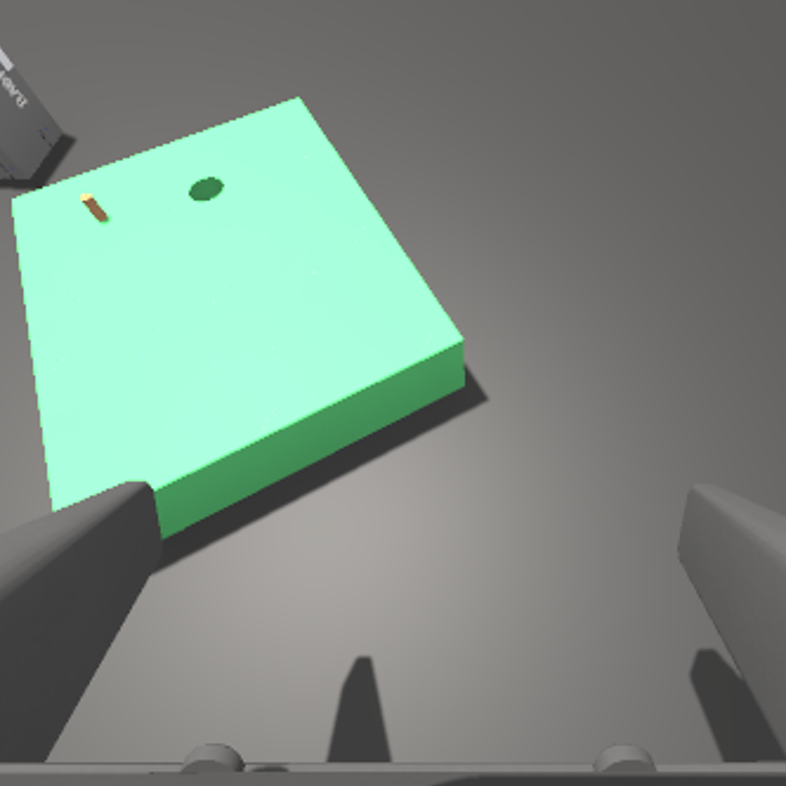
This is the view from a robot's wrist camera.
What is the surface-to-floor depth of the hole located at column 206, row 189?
around 0.4 inches
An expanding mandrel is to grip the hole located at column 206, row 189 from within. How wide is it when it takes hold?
around 0.6 inches
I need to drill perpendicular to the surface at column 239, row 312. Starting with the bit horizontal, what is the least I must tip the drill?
around 90 deg
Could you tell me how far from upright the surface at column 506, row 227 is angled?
around 90 deg
